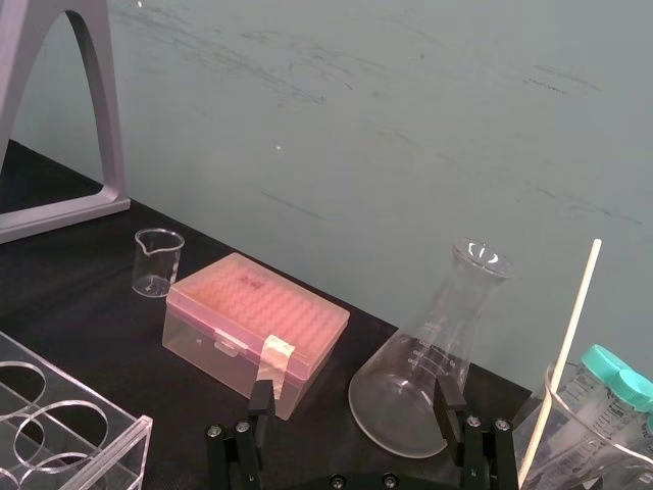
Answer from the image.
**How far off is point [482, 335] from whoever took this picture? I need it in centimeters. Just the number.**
68

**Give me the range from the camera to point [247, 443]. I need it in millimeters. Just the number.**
143

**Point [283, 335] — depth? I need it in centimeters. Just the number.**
28

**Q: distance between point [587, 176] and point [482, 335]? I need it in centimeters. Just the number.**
29

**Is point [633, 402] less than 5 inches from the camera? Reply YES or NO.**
NO

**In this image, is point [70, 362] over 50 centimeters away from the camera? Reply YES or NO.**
NO

